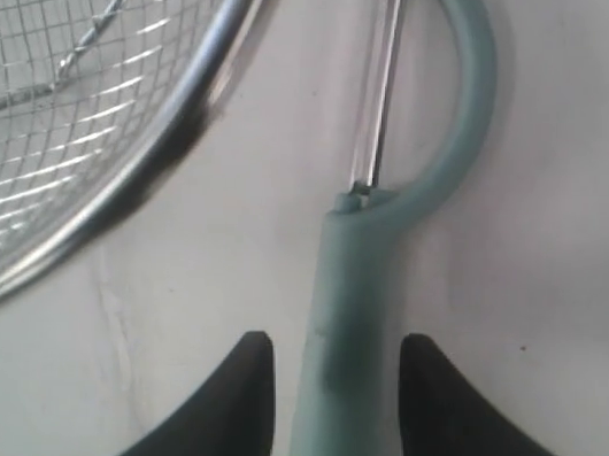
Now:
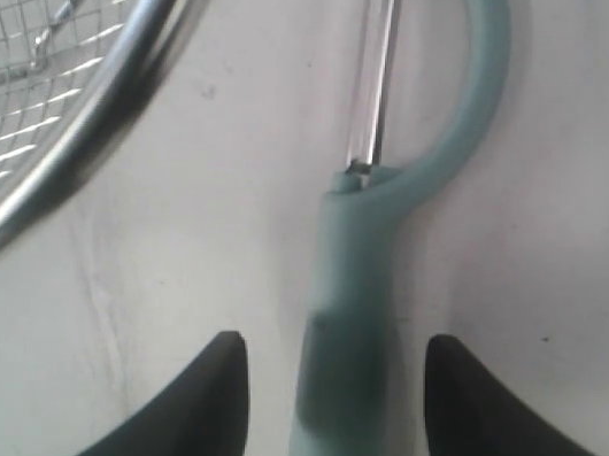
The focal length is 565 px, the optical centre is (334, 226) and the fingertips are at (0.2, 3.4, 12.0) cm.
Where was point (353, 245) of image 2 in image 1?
[354, 261]
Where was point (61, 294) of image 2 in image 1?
[74, 301]
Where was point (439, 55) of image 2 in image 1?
[433, 89]
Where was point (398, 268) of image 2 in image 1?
[394, 281]
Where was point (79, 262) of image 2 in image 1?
[93, 271]
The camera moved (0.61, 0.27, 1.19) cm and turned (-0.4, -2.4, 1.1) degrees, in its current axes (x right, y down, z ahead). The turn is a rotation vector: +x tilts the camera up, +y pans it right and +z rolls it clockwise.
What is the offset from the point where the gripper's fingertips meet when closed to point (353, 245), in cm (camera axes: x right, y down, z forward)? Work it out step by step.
Match in image 1: (354, 261)
Lens distortion: small
With the camera's turn undone = (354, 261) rotated by (0.4, 2.4, -1.1) degrees = (378, 257)
Disparity in x = 378 - 353 = 25 px
Pixels from centre = 378 - 334 = 44 px
Depth = (focal length × move right - pixels from centre × move ahead) / disparity = (565 × 0.61 - 44 × 1.19) / 25 = (344.65 - 52.36) / 25 = 292.29 / 25 = 11.7 cm
Right of the camera = (x - centre x) × depth / focal length = (353 - 334) × 11.7 / 565 = 0.4 cm
Down from the camera = (y - centre y) × depth / focal length = (245 - 226) × 11.7 / 565 = 0.4 cm
From the fingertips = (right, down, depth) - fingertips = (0.4, 0.4, 11.7) - (0.2, 3.4, 12.0) = (0.2, -3.0, -0.3) cm
Is that point where the fingertips would close? no
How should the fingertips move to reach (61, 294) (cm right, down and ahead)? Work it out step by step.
Match in image 1: (74, 301)
Lens distortion: small
With the camera's turn undone = (74, 301) rotated by (0.4, 2.4, -1.1) degrees = (104, 300)
Disparity in x = 104 - 61 = 43 px
Pixels from centre = 104 - 334 = -230 px
Depth = (focal length × move right - pixels from centre × move ahead) / disparity = (565 × 0.61 - (-230) × 1.19) / 43 = (344.65 - (-273.7)) / 43 = 618.35 / 43 = 14.4 cm
Right of the camera = (x - centre x) × depth / focal length = (61 - 334) × 14.4 / 565 = -7.0 cm
Down from the camera = (y - centre y) × depth / focal length = (294 - 226) × 14.4 / 565 = 1.7 cm
From the fingertips = (right, down, depth) - fingertips = (-7.0, 1.7, 14.4) - (0.2, 3.4, 12.0) = (-7.2, -1.7, 2.4) cm
Is that point where the fingertips would close? no
